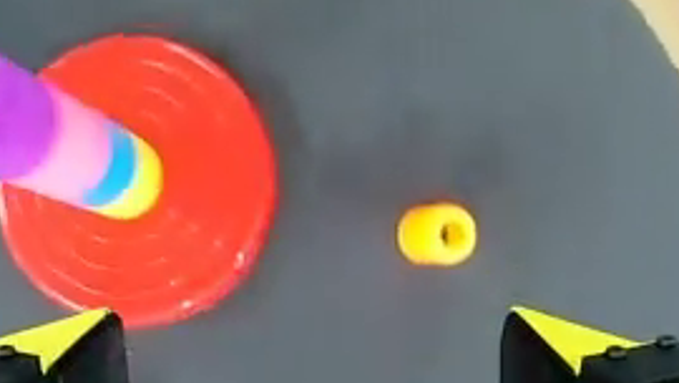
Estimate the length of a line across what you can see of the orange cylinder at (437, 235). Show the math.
Physical span ~ 3.3 cm
Endpoints: (437, 202), (437, 265)
Span in pixels = 265 - 202 = 63 px
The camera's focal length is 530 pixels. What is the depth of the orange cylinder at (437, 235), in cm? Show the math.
Distance from the camera = focal length * physical span / span in pixels = 530 * 3.3 / 63 = 27.8 cm
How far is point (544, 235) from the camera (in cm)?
31.8
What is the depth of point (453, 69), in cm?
33.3
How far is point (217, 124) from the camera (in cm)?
28.9
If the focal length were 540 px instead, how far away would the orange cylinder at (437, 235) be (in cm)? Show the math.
Distance from the camera = focal length * physical span / span in pixels = 540 * 3.3 / 63 = 28.3 cm
